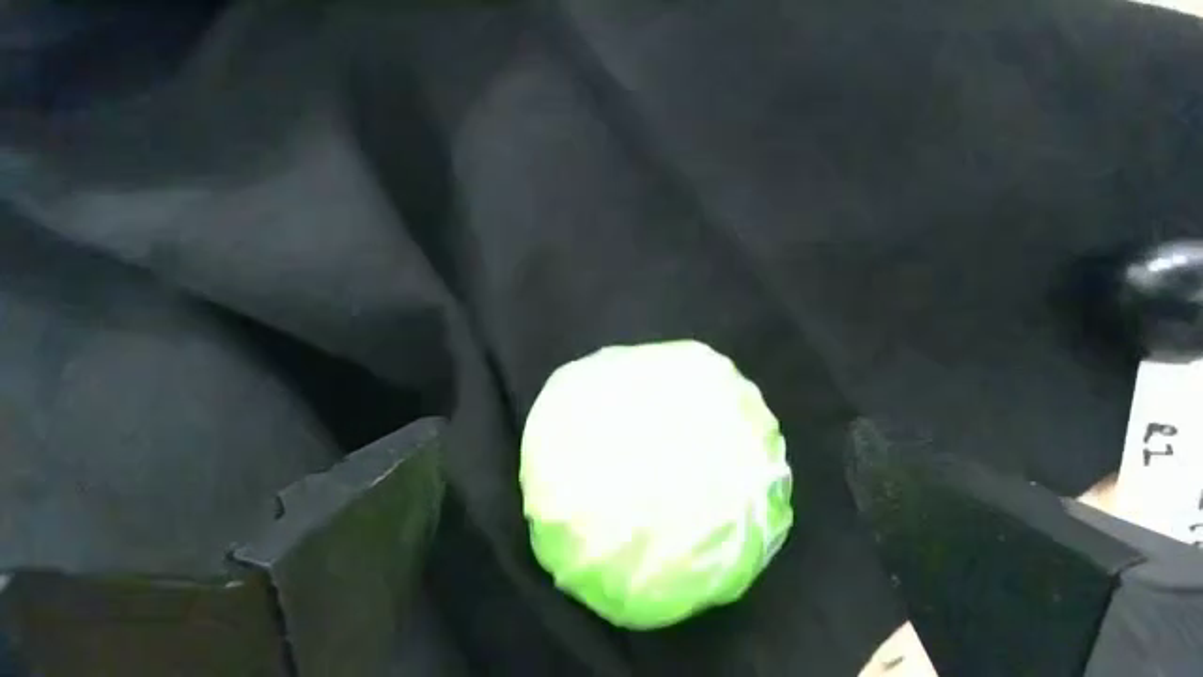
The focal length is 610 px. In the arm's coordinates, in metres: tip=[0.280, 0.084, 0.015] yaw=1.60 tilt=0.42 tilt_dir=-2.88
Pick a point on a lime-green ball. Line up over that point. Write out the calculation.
Lime-green ball: at (655, 482)
Where the gripper would land: (661, 449)
Gap right in the picture ≈ -0.001 m
Gap up in the picture ≈ -0.004 m
Picture right, in the arm's axes = (cos(yaw), sin(yaw)) = (cos(1.60), sin(1.60)) = (-0.029, 1.000)
Picture up, in the arm's axes = (-sin(yaw), cos(yaw)) = (-1.000, -0.029)
Move = gap right · picture right + gap up · picture up = -0.001 · (-0.029, 1.000) + (-0.004) · (-1.000, -0.029) = (0.004, -0.001) m
Target = tip + move = (0.280, 0.084) + (0.004, -0.001) = (0.284, 0.083) m
Length of the move = √(0.004² + (-0.001)²) = 0.004 m
Lined up to begin with (within 0.02 m)? 0.004 < 0.02, so yes
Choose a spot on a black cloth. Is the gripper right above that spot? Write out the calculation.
Black cloth: at (284, 245)
Where the gripper would land: (661, 449)
Gap right in the picture ≈ -0.069 m
Gap up in the picture ≈ 0.038 m
Picture right, in the arm's axes = (cos(yaw), sin(yaw)) = (cos(1.60), sin(1.60)) = (-0.029, 1.000)
Picture up, in the arm's axes = (-sin(yaw), cos(yaw)) = (-1.000, -0.029)
Move = gap right · picture right + gap up · picture up = -0.069 · (-0.029, 1.000) + 0.038 · (-1.000, -0.029) = (-0.036, -0.070) m
Target = tip + move = (0.280, 0.084) + (-0.036, -0.070) = (0.244, 0.014) m
Length of the move = √((-0.036)² + (-0.070)²) = 0.079 m
Lined up (within 0.02 m)? 0.079 ≥ 0.02, so no
